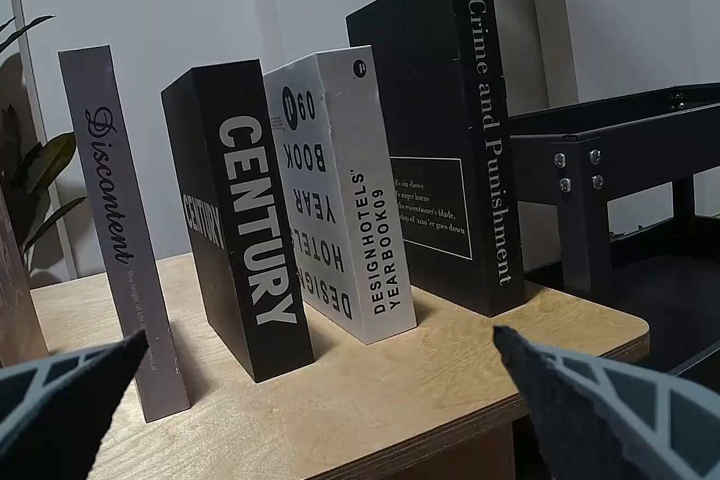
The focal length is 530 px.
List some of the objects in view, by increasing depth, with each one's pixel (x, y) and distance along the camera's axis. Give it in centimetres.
1. large gray book: [114, 196]; 32.1 cm
2. black book: [220, 133]; 35.0 cm
3. white book: [327, 121]; 38.4 cm

